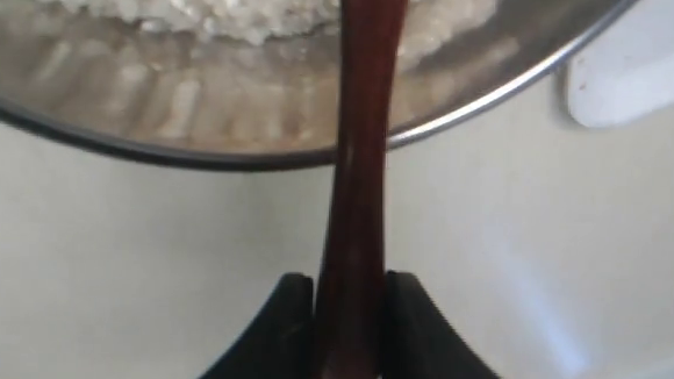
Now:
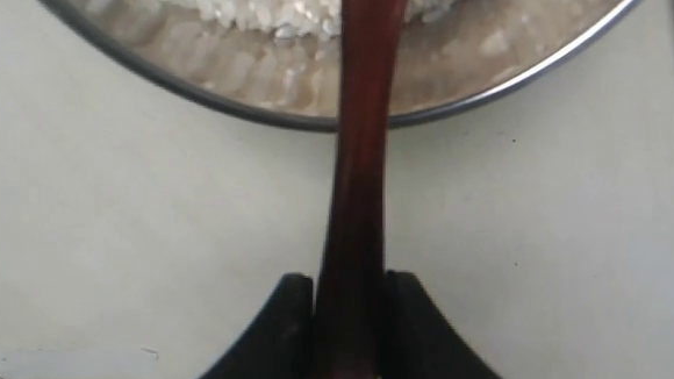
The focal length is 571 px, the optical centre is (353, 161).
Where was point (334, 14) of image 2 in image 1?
[220, 14]
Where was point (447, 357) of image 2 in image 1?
on the gripper
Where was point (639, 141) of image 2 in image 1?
[504, 150]
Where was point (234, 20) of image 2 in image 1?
[85, 6]
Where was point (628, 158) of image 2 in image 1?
[491, 165]
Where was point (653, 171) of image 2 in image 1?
[511, 178]
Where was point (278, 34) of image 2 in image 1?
[144, 27]
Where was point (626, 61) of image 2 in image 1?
hidden
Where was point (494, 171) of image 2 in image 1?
hidden
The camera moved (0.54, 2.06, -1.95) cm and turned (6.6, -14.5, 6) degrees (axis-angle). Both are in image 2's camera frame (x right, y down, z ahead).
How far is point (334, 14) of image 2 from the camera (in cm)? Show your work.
Match in image 1: (220, 14)
Lens distortion: small
With the camera's turn undone = (220, 14) rotated by (-6.6, 14.5, -6) degrees = (357, 92)
Shift in y = 92 - 14 = 78 px
Pixels from centre = 92 - 161 = -69 px
Depth = (focal length * move down - pixels from centre * move ahead) / shift = (571 * 2.06 - (-69) * (-1.95)) / 78 = (1176.26 - 134.55) / 78 = 1041.71 / 78 = 13.4 cm
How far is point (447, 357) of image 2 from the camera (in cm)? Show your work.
Match in image 1: it moves with the camera, so can't triangulate
Depth by eye ~ 8.4 cm
